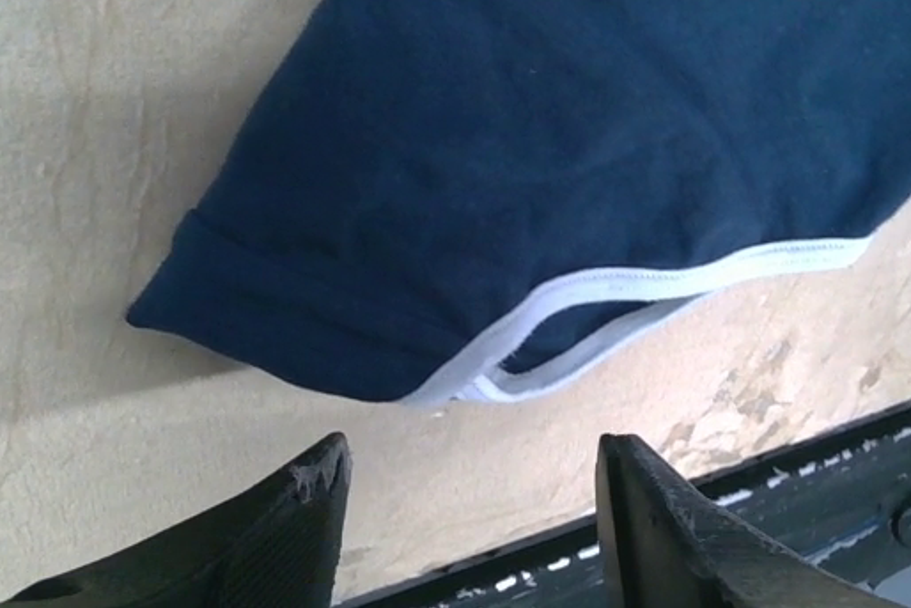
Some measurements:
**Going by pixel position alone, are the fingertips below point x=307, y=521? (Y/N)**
N.

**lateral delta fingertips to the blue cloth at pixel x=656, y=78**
Just about 3.6 centimetres right.

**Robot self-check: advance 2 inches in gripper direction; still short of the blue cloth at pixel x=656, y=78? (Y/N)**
Y

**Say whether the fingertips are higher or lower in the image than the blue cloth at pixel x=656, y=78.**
The fingertips are lower in the image.

